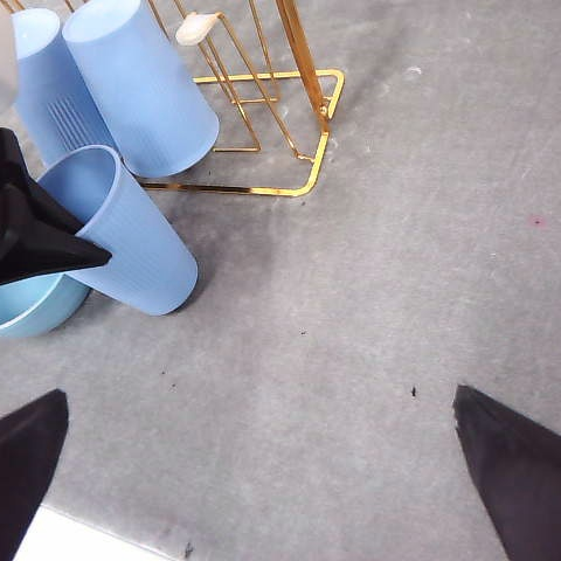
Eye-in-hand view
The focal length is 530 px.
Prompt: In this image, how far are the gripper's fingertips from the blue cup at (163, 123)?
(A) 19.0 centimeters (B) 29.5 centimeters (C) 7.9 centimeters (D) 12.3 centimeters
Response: (B) 29.5 centimeters

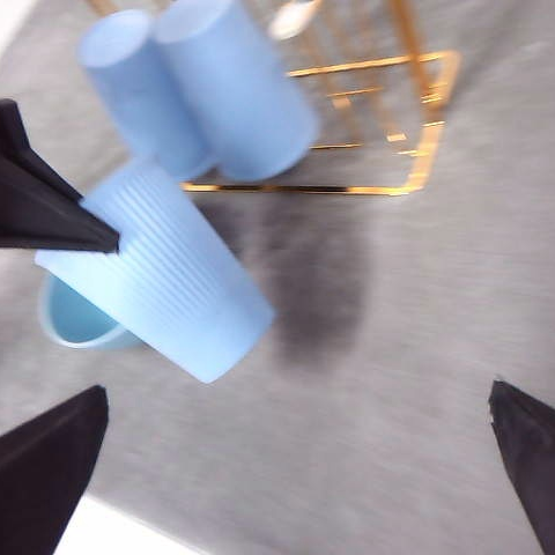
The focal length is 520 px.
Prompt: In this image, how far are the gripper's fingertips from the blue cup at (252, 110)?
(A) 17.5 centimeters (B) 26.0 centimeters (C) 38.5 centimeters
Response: (B) 26.0 centimeters

